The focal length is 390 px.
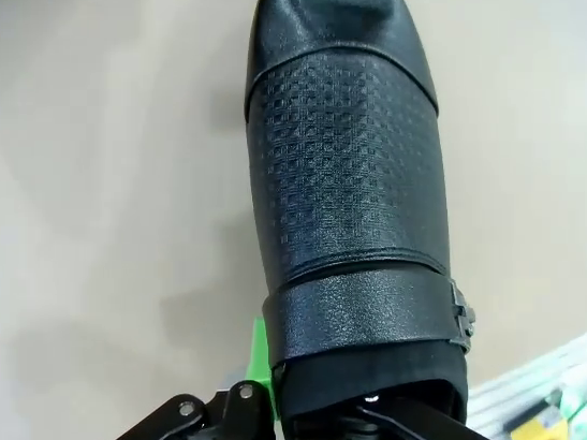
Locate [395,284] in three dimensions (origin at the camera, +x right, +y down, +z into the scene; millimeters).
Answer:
(28, 18, 103)

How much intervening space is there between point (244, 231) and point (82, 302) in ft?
0.338

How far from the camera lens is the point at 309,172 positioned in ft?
0.380

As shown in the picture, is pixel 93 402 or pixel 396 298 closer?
pixel 396 298

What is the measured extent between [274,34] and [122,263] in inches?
5.48

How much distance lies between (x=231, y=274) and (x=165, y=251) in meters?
0.036

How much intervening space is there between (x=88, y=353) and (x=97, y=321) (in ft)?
0.080

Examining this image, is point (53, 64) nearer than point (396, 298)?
No

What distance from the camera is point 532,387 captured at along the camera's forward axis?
40.8cm

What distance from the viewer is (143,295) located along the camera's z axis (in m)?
0.198

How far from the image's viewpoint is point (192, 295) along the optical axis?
0.200 metres

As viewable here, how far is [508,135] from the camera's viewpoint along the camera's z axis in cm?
20.0

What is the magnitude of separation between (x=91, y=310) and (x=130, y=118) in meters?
0.109

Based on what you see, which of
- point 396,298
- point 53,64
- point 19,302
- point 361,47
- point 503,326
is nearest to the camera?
point 396,298

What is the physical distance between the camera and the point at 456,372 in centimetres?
9.8

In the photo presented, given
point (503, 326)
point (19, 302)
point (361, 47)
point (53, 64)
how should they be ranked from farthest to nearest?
point (503, 326)
point (19, 302)
point (53, 64)
point (361, 47)

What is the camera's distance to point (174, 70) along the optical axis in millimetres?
177

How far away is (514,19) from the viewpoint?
0.612 feet

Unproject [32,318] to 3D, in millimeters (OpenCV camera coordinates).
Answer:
(-158, 59, 193)

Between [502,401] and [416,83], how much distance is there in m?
0.451

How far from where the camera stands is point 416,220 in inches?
4.56

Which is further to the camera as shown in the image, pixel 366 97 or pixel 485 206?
pixel 485 206

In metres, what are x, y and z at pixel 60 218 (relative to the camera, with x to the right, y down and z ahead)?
(-0.126, -0.002, 0.185)
